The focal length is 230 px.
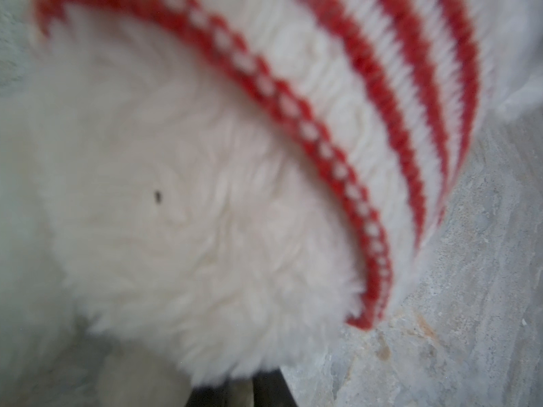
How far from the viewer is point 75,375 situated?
7.9 cm

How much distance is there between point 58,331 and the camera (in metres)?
0.079

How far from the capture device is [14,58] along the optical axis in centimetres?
8.5

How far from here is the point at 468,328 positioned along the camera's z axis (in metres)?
0.198

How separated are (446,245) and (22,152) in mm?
270

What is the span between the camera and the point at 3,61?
84mm

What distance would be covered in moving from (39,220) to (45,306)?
33mm

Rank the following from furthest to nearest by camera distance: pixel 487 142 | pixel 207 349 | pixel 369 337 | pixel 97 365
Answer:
pixel 487 142, pixel 369 337, pixel 97 365, pixel 207 349

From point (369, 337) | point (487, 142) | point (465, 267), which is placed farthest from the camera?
point (487, 142)

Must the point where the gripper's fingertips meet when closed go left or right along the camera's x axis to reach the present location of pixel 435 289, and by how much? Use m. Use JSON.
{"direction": "right", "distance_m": 0.135}

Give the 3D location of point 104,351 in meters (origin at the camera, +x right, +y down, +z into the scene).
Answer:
(-0.071, 0.059, 0.085)

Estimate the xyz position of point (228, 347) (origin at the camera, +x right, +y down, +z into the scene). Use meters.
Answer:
(-0.012, 0.038, 0.061)

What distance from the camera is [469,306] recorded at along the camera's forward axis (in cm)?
20.2

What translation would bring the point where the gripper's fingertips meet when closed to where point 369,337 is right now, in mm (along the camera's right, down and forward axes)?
(75, 25, 61)

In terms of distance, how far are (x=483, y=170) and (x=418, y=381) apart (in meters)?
0.181

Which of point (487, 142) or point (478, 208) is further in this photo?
point (487, 142)

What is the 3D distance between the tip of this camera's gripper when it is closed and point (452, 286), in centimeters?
18.5

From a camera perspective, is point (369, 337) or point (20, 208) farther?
point (369, 337)

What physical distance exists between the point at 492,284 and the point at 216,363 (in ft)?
0.845

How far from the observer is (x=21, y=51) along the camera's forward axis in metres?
0.087

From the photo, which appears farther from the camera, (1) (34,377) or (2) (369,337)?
(2) (369,337)

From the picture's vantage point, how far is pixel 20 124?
83 mm

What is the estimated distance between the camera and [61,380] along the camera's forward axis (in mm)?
77

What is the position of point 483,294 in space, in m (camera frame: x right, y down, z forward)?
(0.172, 0.071, 0.212)

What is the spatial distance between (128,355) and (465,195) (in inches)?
10.55

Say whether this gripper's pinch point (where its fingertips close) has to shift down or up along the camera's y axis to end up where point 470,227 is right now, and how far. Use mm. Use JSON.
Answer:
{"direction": "up", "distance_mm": 37}
